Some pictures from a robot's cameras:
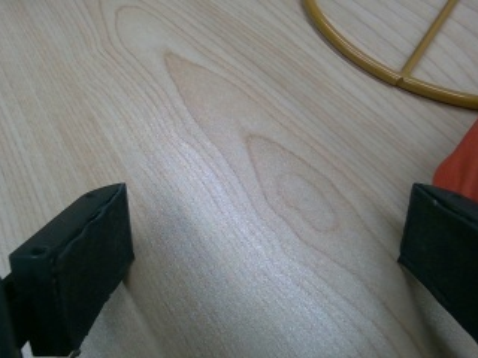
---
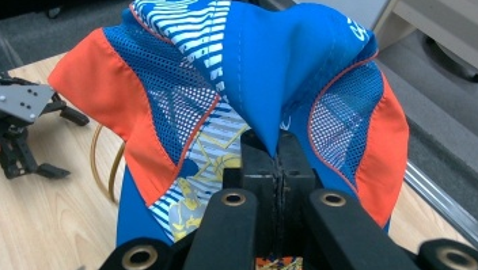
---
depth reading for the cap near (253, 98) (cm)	9.4
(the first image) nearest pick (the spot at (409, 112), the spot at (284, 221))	spot at (284, 221)
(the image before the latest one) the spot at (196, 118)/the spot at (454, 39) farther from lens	spot at (454, 39)
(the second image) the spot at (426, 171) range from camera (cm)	125.1
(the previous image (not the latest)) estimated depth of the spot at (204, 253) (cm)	9.9
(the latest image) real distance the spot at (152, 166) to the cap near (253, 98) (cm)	6.7
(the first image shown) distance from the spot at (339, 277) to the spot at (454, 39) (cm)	12.4
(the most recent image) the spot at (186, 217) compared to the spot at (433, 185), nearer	spot at (186, 217)
